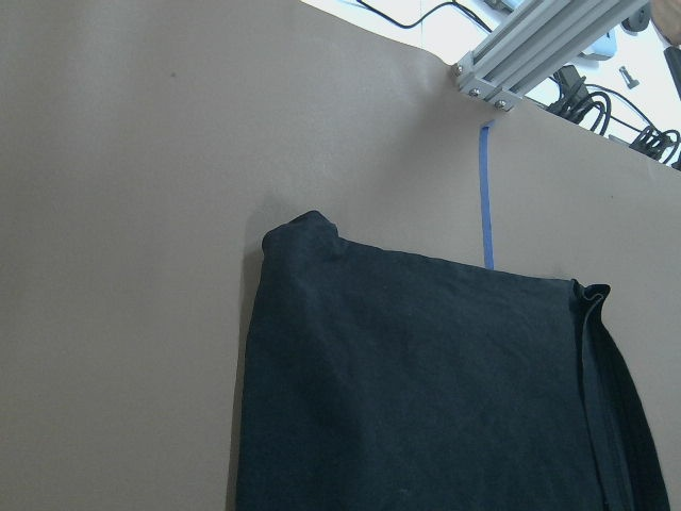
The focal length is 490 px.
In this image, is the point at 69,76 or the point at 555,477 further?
the point at 555,477

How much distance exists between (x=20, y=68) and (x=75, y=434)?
0.713ft

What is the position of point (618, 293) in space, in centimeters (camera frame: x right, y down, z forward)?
(28.0, 3.5, 49.8)

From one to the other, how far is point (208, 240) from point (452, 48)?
0.498 m

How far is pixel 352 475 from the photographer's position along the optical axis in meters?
0.297

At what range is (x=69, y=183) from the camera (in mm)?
290

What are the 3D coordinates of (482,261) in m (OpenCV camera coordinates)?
(0.122, 0.002, 0.426)

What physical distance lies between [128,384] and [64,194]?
0.381 ft

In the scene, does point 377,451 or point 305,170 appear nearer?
point 377,451

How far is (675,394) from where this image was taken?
492mm

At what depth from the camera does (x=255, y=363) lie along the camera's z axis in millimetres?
302

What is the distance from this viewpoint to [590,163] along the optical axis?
541 millimetres

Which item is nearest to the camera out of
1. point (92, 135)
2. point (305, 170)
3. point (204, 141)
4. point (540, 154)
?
point (92, 135)

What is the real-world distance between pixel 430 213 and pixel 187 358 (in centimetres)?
22.7

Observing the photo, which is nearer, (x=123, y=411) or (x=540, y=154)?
(x=123, y=411)

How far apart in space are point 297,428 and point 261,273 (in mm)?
100

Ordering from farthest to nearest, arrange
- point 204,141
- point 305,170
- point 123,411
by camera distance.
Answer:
point 305,170, point 204,141, point 123,411

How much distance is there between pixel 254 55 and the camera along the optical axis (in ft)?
1.244

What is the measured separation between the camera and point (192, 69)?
350 mm

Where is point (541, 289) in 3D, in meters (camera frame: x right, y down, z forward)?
(0.177, 0.027, 0.439)

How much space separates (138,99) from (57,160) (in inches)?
2.65

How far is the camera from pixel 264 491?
0.281 metres

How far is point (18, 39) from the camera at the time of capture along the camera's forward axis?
0.301m
